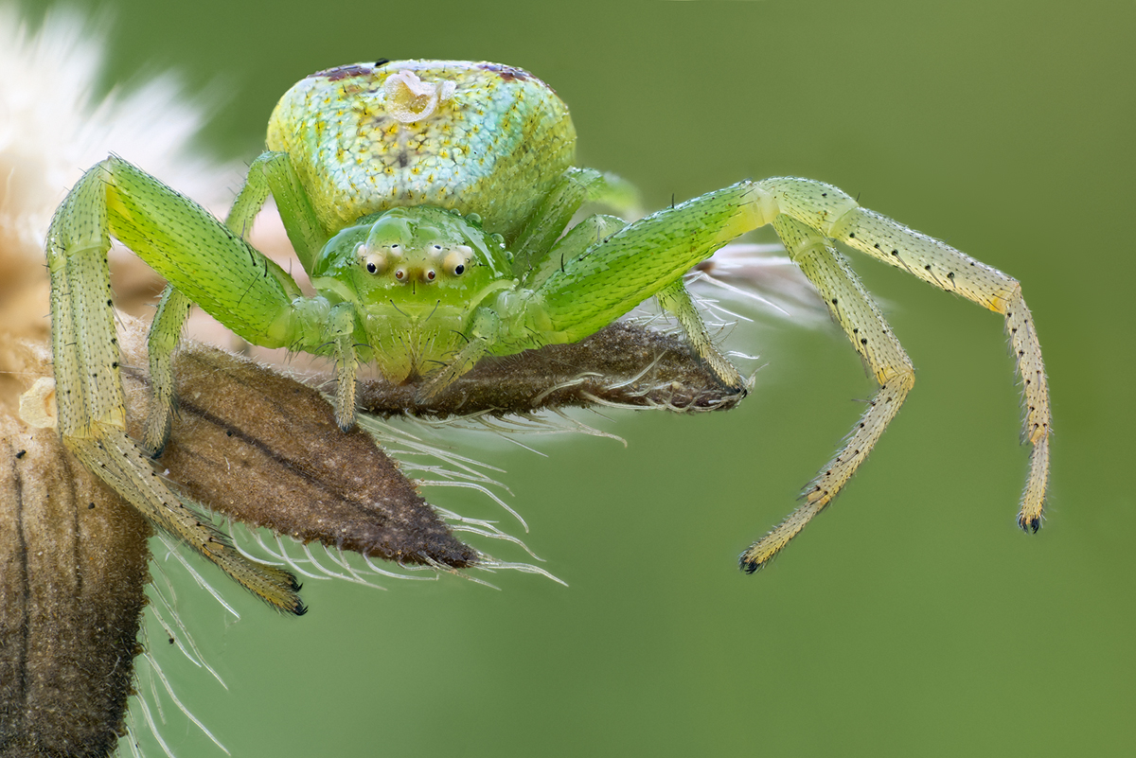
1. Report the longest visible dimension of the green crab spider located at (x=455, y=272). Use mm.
13
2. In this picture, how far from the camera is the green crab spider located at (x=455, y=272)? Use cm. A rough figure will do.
2
